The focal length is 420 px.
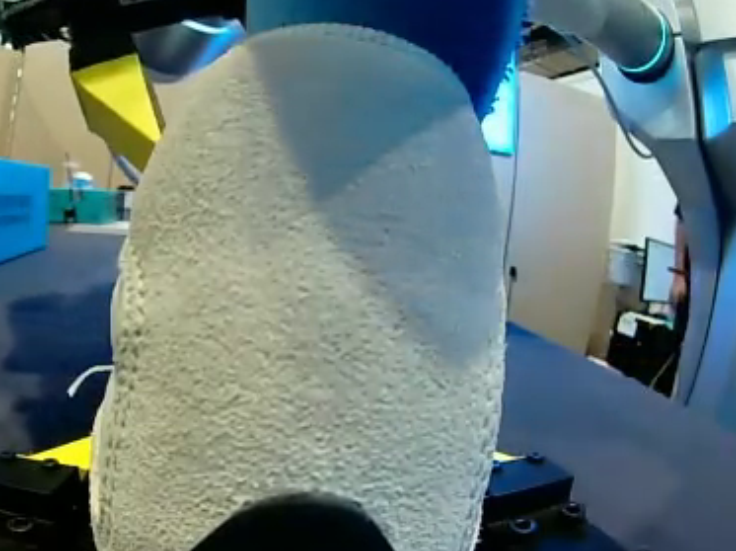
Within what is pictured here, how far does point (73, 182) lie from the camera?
154.9 centimetres

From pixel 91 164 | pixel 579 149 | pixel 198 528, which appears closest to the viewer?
pixel 198 528

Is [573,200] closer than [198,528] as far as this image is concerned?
No

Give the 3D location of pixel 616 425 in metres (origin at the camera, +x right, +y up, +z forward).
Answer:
(0.171, -0.095, 0.229)

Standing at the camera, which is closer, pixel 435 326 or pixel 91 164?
pixel 435 326

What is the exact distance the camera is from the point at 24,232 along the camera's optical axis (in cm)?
45.2

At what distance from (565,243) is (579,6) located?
7.736 feet

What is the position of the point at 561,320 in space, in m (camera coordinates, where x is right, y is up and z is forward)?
(1.308, -0.291, 2.573)

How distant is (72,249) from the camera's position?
22.04 inches

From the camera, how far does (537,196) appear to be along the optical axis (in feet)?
7.903

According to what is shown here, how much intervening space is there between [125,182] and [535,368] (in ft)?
7.683

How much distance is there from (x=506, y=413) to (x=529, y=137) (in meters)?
2.480

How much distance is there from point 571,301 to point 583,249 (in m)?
0.340

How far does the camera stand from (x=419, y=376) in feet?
0.171

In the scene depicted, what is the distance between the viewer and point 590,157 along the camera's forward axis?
241.8 centimetres

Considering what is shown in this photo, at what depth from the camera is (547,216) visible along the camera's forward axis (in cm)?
243.9

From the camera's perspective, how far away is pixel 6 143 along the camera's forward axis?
182.3cm

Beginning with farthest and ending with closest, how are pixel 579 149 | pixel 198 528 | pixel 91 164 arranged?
1. pixel 579 149
2. pixel 91 164
3. pixel 198 528

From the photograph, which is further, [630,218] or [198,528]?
[630,218]

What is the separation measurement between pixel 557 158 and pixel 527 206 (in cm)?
38.5

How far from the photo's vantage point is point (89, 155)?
1.959m

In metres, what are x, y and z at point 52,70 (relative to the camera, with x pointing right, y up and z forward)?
(-1.879, 1.325, 1.811)

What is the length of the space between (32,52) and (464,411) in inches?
121.28
